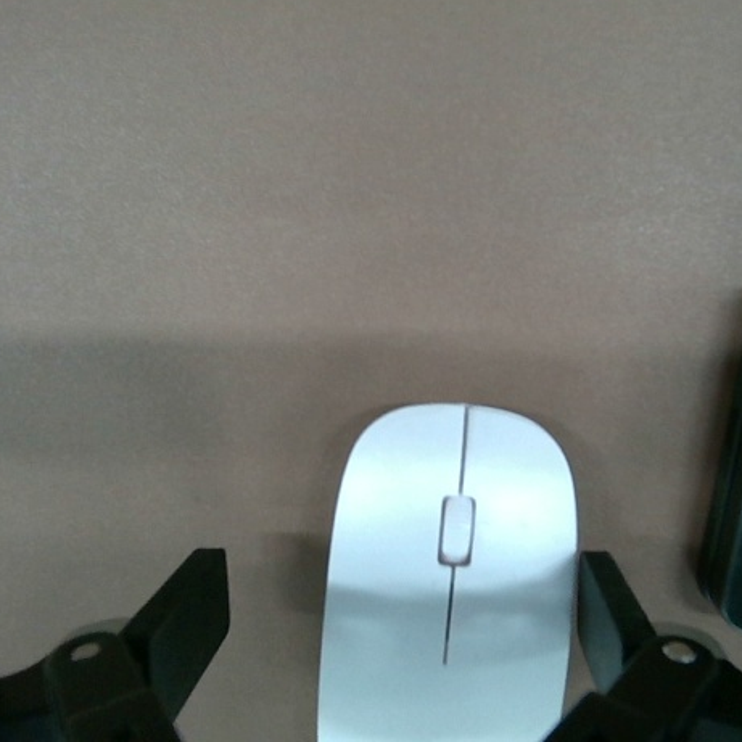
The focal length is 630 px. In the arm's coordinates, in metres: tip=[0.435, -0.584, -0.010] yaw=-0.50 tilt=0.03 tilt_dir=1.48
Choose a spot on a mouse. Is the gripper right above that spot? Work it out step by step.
Mouse: pixel (454, 560)
Going straight down, the gripper lands at: (403, 598)
Offset right in the image: about 0.013 m
Offset up in the image: about 0.020 m
Image right, in the arm's axes = (cos(yaw), sin(yaw)) = (cos(-0.50), sin(-0.50)) = (0.878, -0.479)
Image up, in the arm's axes = (-sin(yaw), cos(yaw)) = (0.479, 0.878)
Move = offset right * image right + offset up * image up = 0.013 * (0.878, -0.479) + 0.020 * (0.479, 0.878) = (0.021, 0.011) m
Target = tip + move = (0.435, -0.584) + (0.021, 0.011) = (0.456, -0.573) m
Distance to move = sqrt(0.021^2 + 0.011^2) = 0.024 m
Lined up (within 0.02 m)? 0.024 >= 0.02, so no
